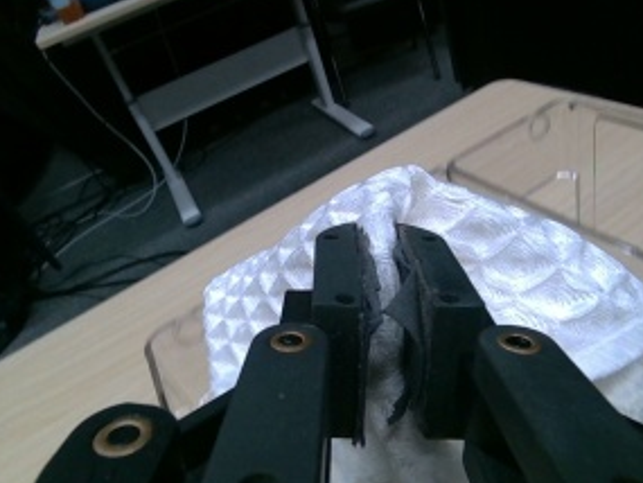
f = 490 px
Prompt: Identify the one closer to the camera: the spot at (192, 186) or the spot at (515, 235).
Response: the spot at (515, 235)

Prompt: Identify the one closer to the camera: the cloth at (520, 256) or the spot at (635, 224).
Response: the cloth at (520, 256)

Prompt: Identify the one closer to the camera: the spot at (438, 206) or the spot at (589, 359).
Response: the spot at (589, 359)

Prompt: Identify the one closer to the camera: the spot at (423, 409) or the spot at (398, 48).
Response: the spot at (423, 409)

Prompt: what's the real distance the spot at (192, 186) to the cloth at (520, 256)
Response: 79.7 inches

Prompt: How far do you reckon the spot at (423, 409) is from the spot at (438, 206)?
Response: 2.1 inches

Prompt: how far the spot at (515, 235) from the spot at (635, 224)
Response: 12.1 inches

